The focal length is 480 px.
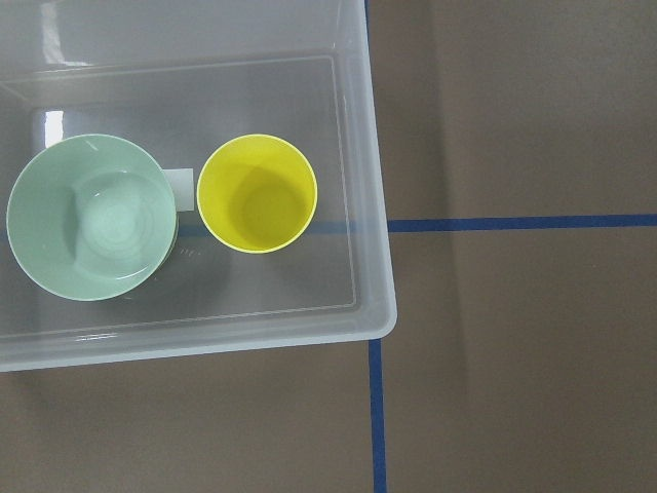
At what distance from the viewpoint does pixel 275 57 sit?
398mm

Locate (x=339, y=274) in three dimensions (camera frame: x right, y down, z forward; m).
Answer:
(0.008, 0.020, 0.384)

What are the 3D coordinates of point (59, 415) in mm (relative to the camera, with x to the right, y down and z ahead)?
(-211, 130, 371)

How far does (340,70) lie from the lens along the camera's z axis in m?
0.398

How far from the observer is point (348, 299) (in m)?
0.383

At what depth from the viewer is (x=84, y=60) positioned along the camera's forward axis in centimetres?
39.3

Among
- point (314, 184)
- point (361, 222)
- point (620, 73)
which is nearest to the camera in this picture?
point (314, 184)

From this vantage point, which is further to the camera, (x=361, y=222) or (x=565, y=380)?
(x=565, y=380)

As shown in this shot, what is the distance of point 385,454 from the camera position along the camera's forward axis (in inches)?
14.67

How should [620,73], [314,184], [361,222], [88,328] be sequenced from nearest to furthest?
[314,184] → [361,222] → [88,328] → [620,73]

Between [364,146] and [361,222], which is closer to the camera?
[364,146]

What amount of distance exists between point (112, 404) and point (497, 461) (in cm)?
30.4

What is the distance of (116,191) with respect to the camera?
0.384 meters

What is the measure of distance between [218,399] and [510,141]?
31.6cm

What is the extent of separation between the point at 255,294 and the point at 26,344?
0.181m

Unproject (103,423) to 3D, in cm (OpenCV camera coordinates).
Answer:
(-17.6, 13.6, 37.1)

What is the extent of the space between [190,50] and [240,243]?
17.8cm

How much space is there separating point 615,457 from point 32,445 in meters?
0.457

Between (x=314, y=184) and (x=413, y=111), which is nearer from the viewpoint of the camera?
(x=314, y=184)

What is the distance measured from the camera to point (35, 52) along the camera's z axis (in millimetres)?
376

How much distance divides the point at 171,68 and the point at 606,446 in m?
0.465

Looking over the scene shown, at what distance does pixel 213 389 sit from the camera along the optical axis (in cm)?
37.5

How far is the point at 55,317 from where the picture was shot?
14.86 inches
